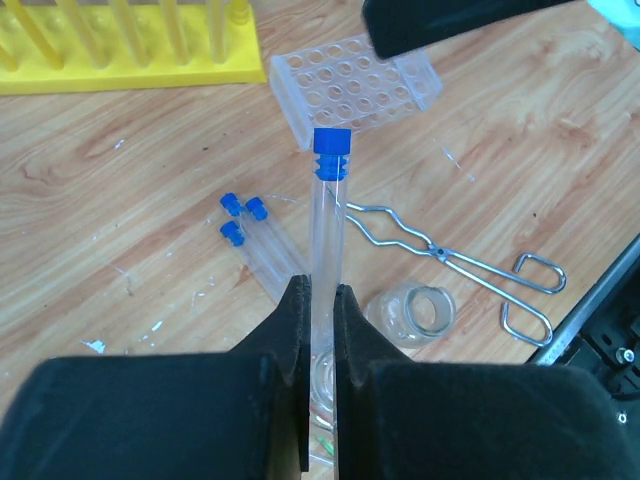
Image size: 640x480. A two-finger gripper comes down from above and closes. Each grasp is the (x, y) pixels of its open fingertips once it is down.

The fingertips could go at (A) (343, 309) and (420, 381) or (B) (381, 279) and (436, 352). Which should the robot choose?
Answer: B

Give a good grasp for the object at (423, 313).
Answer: [[398, 271], [423, 361]]

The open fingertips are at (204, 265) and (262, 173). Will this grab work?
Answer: Yes

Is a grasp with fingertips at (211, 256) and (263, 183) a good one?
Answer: Yes

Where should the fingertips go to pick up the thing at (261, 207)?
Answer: [[212, 250], [265, 189]]

